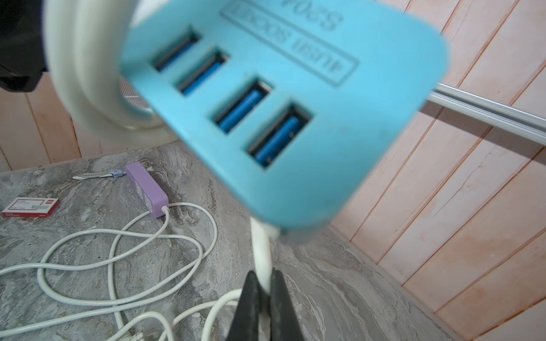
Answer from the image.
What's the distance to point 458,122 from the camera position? around 397 millimeters
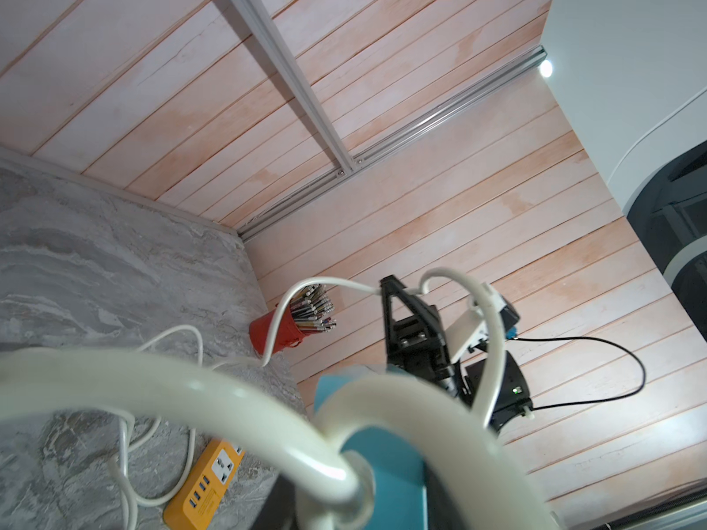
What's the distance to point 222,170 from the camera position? around 680 millimeters
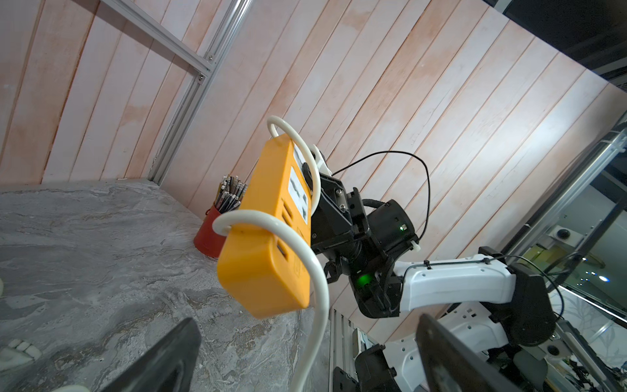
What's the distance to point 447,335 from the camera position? around 79 millimeters
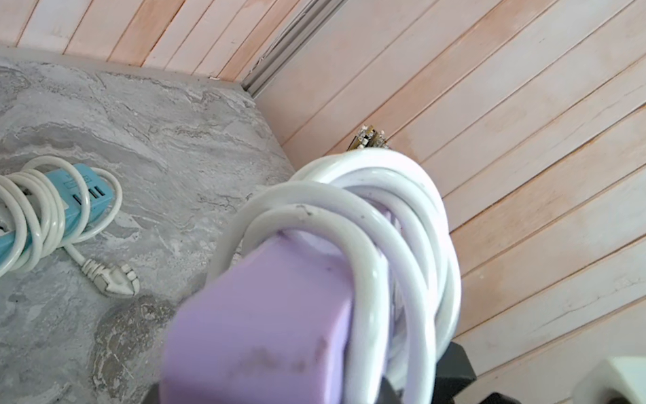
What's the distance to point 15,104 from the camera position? around 445 millimeters
